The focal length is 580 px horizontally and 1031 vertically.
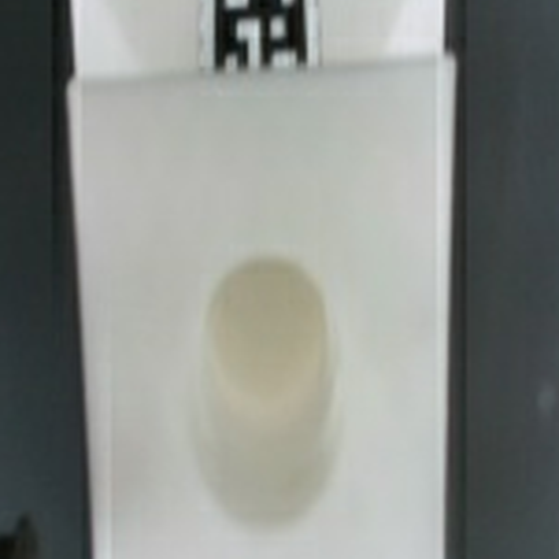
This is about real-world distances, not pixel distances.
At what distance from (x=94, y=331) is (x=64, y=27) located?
0.239ft

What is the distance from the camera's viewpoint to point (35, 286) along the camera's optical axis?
0.15 m

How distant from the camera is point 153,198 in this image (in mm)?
85

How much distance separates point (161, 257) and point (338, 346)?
0.03 meters

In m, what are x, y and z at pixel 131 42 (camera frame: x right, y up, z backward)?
(-0.035, 0.031, -0.136)

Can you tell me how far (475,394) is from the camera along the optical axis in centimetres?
16.0

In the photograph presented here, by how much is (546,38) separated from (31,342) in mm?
140

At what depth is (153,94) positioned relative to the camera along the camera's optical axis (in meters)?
0.08

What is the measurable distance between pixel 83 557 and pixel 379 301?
110 mm

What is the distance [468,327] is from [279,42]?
0.224 feet

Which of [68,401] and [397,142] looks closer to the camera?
[397,142]

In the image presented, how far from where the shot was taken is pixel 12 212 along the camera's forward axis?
0.491 feet

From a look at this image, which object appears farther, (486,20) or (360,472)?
(486,20)

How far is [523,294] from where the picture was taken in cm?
15.7

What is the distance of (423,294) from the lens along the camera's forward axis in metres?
0.09

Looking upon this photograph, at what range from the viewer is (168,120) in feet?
0.28

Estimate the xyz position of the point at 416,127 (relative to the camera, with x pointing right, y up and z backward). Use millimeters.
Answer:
(20, 12, -85)

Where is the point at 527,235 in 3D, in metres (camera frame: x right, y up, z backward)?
(0.065, 0.007, -0.155)

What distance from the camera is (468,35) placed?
0.482 ft

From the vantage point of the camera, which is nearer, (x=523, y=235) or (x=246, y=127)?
(x=246, y=127)
